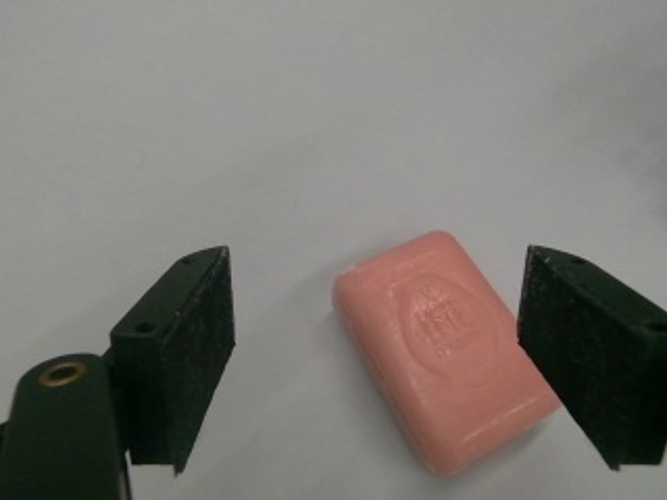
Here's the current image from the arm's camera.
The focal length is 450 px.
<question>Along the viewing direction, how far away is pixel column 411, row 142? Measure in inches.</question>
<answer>9.4</answer>
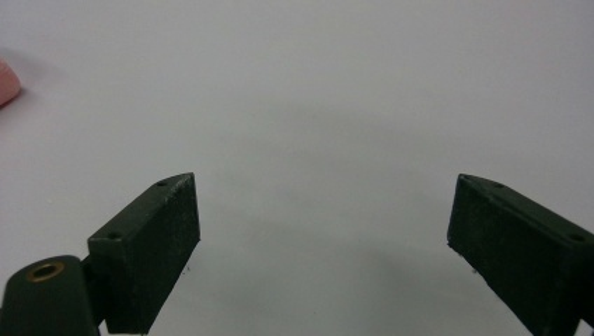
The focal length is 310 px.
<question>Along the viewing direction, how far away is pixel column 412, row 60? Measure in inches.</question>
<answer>7.3</answer>
